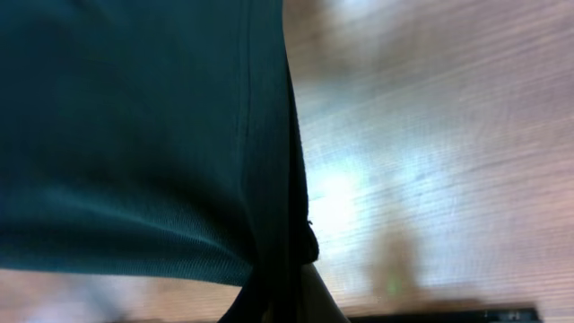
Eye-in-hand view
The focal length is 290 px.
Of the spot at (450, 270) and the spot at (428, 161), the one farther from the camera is the spot at (450, 270).
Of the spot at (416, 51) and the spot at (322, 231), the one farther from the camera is the spot at (322, 231).
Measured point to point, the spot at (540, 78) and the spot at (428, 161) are 4.1 inches apart.
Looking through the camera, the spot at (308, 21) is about 9.5 inches away.
